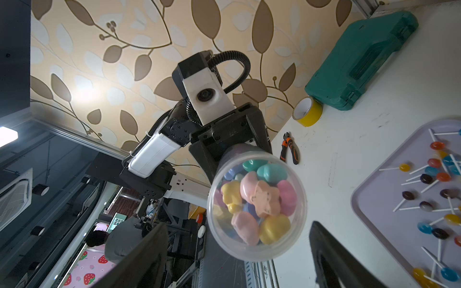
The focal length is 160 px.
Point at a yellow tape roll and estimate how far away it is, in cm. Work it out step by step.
Pixel: (308, 110)
Opposite edges: (297, 103), (317, 120)
Apparent span = sqrt((317 - 297)^2 + (120 - 103)^2) = 26 px
Physical span: about 9.8 cm
Depth = focal length * physical span / apparent span = 160 * 9.8 / 26 = 60.3 cm
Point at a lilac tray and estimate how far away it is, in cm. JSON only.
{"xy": [377, 196], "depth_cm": 32.0}
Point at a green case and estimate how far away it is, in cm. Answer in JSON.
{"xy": [373, 37], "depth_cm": 41.6}
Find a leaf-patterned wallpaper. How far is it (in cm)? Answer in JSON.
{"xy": [108, 48], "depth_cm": 59.1}
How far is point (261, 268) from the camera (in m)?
0.496
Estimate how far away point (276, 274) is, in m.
0.446
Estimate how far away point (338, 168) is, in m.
0.415
